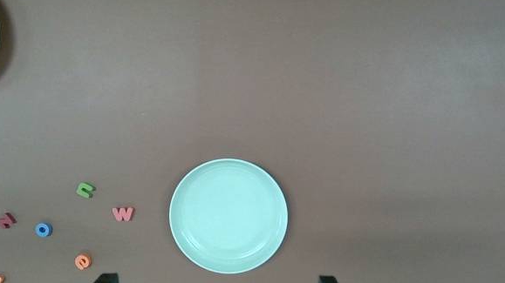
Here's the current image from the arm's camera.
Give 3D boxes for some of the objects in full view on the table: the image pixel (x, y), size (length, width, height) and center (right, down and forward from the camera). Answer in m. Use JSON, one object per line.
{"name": "turquoise plate", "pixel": [227, 215], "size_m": [0.193, 0.192, 0.018], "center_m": [-0.041, 0.128, 0.570]}

